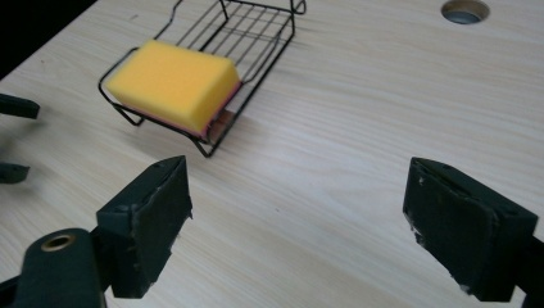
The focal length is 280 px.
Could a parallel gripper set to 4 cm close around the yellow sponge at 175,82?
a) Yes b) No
b) No

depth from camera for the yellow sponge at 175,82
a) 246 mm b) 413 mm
a) 246 mm

